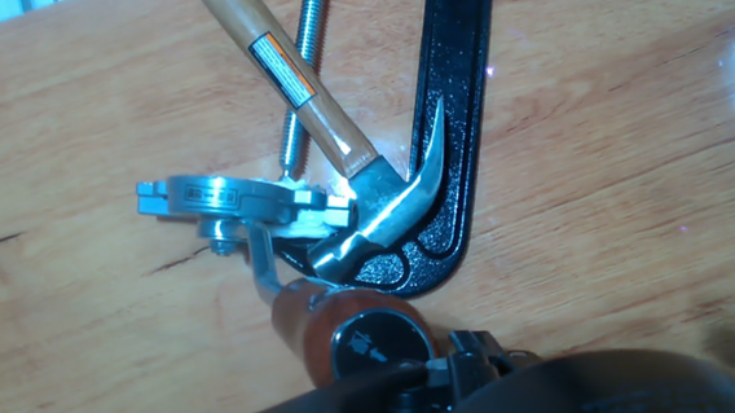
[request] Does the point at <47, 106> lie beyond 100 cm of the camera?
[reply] No
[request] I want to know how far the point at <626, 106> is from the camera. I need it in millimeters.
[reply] 405 mm or so.
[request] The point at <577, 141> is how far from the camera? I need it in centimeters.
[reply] That's 40.6 cm.
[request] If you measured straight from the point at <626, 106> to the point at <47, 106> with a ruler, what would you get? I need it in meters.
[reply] Estimated: 0.426 m.
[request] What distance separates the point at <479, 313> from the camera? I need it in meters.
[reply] Somewhere near 0.402 m.
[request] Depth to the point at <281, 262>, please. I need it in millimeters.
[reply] Around 418 mm.
